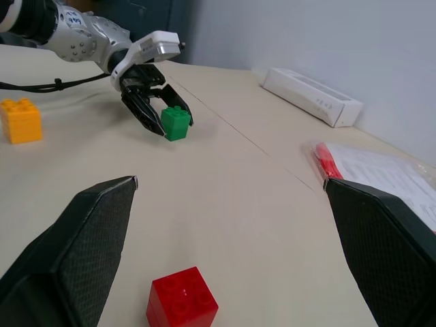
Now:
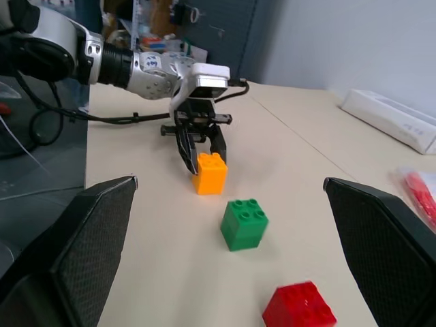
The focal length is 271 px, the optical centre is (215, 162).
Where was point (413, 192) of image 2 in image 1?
[320, 162]
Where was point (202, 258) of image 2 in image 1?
hidden
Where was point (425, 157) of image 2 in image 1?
[334, 130]
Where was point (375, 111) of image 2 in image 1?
[292, 88]
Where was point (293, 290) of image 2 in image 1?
[177, 278]
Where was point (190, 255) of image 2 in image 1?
hidden
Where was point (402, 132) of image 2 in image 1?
[316, 107]
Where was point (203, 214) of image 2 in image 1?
hidden
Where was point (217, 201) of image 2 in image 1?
hidden
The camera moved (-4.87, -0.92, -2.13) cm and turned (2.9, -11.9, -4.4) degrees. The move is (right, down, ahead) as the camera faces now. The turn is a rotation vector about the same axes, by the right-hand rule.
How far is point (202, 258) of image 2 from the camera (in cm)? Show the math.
In image 1: hidden, so can't triangulate
Depth by eye ≈ 23.9 cm
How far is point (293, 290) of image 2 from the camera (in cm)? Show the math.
In image 1: (177, 278)
Lens distortion: small
Without the rotation = (177, 278) rotated by (-2.9, 11.9, 4.4) degrees = (224, 292)
Disparity in x = 224 − 293 = -69 px
Pixels from centre = 224 − 215 = 9 px
Depth = (focal length × move right − pixels from centre × move ahead) / disparity = (271 × (-4.87) − 9 × (-2.13)) / (-69) = (-1319.77 − (-19.17)) / (-69) = -1300.6 / (-69) = 18.8 cm
